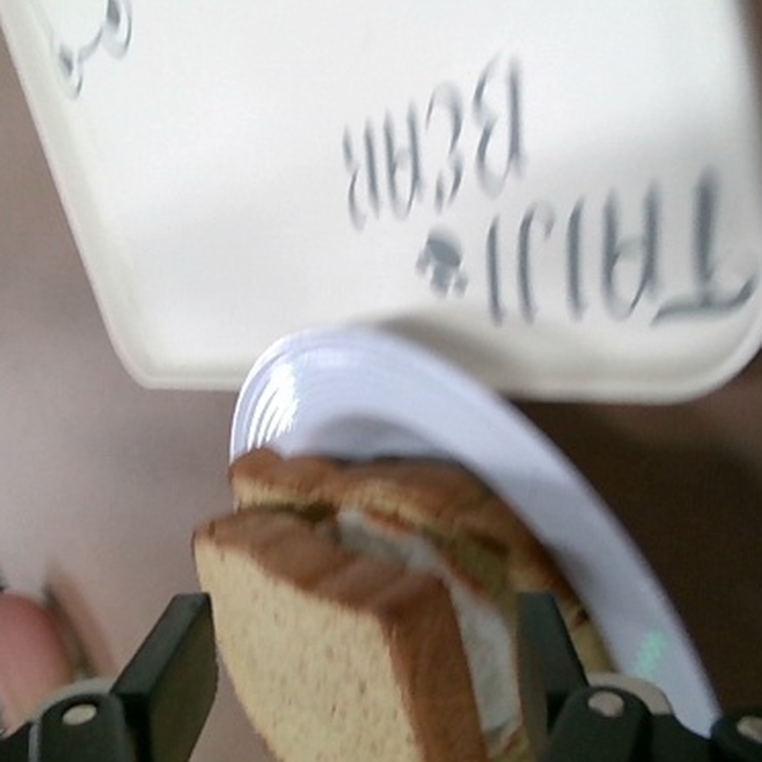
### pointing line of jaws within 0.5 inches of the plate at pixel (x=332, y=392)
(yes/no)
No

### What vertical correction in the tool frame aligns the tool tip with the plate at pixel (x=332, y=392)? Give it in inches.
up 1.2

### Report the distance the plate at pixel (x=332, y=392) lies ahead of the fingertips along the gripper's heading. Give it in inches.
3.8

